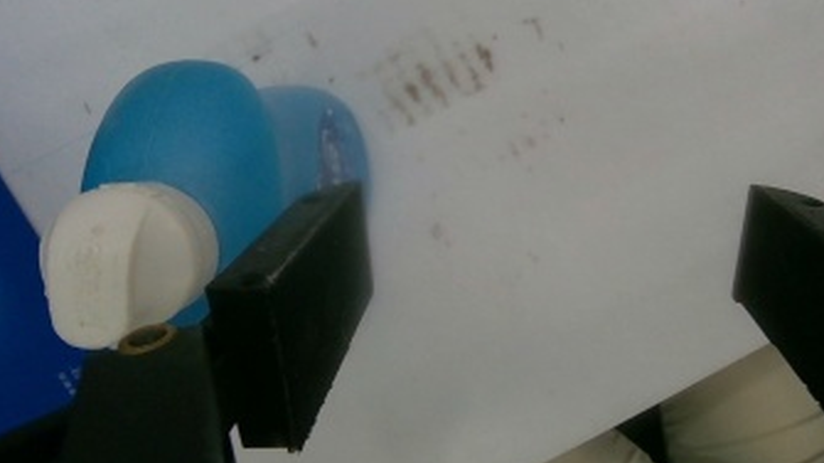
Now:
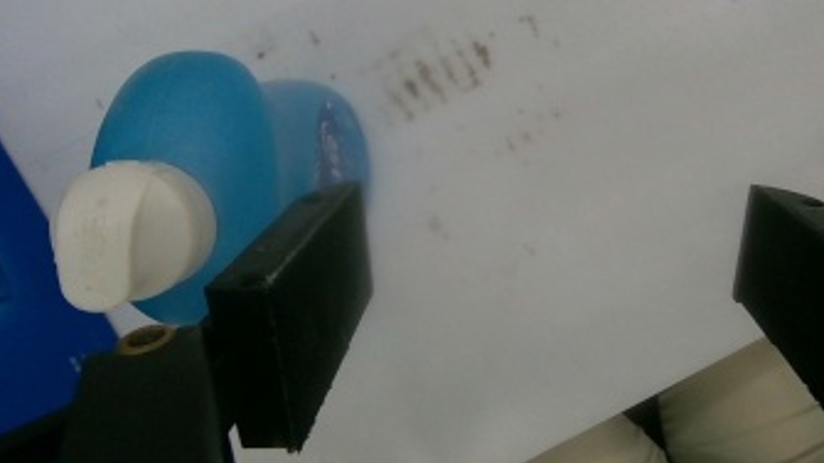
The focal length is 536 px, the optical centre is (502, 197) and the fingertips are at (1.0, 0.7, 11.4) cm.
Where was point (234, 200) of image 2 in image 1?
[236, 217]
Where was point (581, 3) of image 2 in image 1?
[586, 5]
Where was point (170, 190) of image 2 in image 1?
[170, 214]
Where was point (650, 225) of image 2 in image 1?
[652, 230]
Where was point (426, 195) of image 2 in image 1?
[428, 202]
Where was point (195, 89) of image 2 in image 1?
[193, 103]
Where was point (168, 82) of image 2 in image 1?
[165, 95]
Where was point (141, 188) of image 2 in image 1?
[139, 213]
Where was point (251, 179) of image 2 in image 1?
[253, 195]
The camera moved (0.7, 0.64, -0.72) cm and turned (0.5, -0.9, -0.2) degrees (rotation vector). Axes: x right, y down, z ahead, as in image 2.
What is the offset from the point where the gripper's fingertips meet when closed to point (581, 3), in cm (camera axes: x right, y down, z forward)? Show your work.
Match in image 1: (586, 5)
Lens distortion: small
Corrected for the turn = (586, 5) rotated by (-0.5, 0.9, 0.2) degrees = (595, 10)
Shift in x = 595 − 581 = 14 px
Pixels from centre = 595 − 502 = 93 px
Depth = (focal length × move right − pixels from centre × move ahead) / shift = (536 × 0.7 − 93 × (-0.72)) / 14 = (375.2 − (-66.96)) / 14 = 442.16 / 14 = 31.6 cm
Right of the camera = (x − centre x) × depth / focal length = (581 − 502) × 31.6 / 536 = 4.7 cm
Down from the camera = (y − centre y) × depth / focal length = (3 − 197) × 31.6 / 536 = -11.4 cm
Offset = (right, down, depth) − fingertips = (4.7, -11.4, 31.6) − (1.0, 0.7, 11.4) = (3.7, -12.1, 20.2) cm
Between the fingers? no
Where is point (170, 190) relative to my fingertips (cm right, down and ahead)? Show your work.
Match in image 1: (170, 214)
Lens distortion: small
Corrected for the turn = (170, 214) rotated by (-0.5, 0.9, 0.2) degrees = (181, 217)
Shift in y = 217 − 190 = 27 px
Pixels from centre = 217 − 197 = 20 px
Depth = (focal length × move down − pixels from centre × move ahead) / shift = (536 × 0.64 − 20 × (-0.72)) / 27 = (343.04 − (-14.4)) / 27 = 357.44 / 27 = 13.2 cm
Right of the camera = (x − centre x) × depth / focal length = (170 − 502) × 13.2 / 536 = -8.2 cm
Down from the camera = (y − centre y) × depth / focal length = (190 − 197) × 13.2 / 536 = -0.2 cm
Offset = (right, down, depth) − fingertips = (-8.2, -0.2, 13.2) − (1.0, 0.7, 11.4) = (-9.2, -0.9, 1.8) cm
Between the fingers? no
